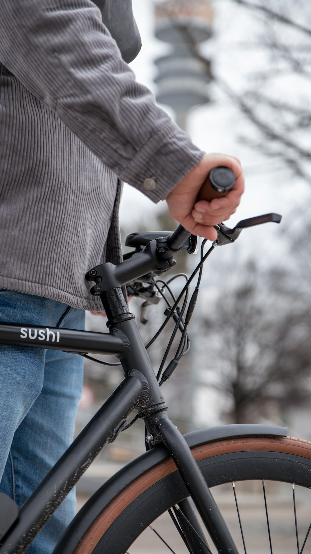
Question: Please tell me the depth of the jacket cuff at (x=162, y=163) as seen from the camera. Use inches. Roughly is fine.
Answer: 46

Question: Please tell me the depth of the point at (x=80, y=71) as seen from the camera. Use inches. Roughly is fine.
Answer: 45

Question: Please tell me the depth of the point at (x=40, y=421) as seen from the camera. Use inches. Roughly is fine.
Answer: 59

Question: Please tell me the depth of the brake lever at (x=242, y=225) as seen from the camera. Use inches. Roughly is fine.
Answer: 51

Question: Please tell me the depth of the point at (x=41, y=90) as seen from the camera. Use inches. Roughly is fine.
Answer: 47

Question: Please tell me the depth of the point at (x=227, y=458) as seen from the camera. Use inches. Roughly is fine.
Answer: 52

